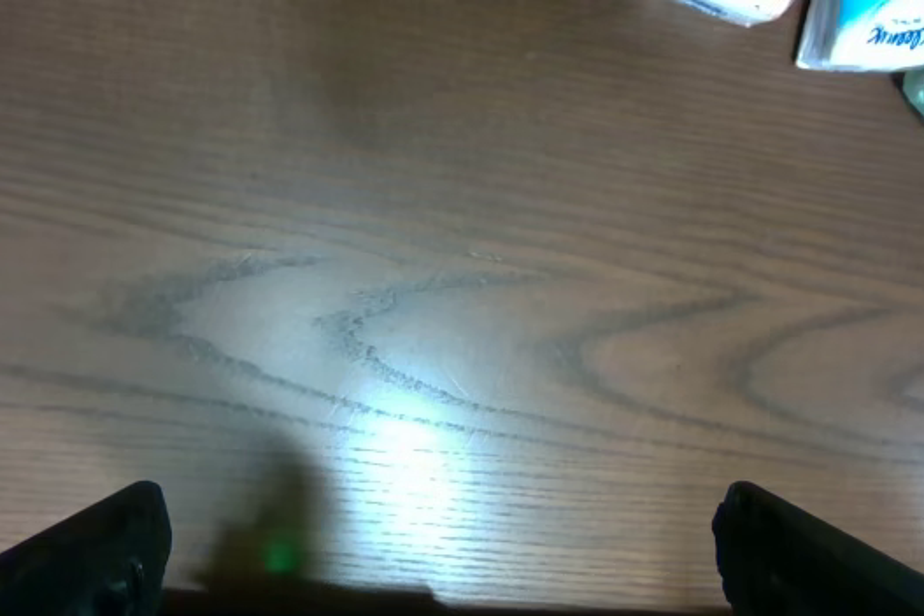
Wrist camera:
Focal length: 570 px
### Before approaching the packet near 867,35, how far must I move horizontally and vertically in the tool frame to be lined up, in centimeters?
To center the packet near 867,35 on the tool axis, the gripper moves 17.6 centimeters to the right and 7.4 centimeters up.

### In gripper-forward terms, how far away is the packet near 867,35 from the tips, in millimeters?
Looks like 187 millimeters.

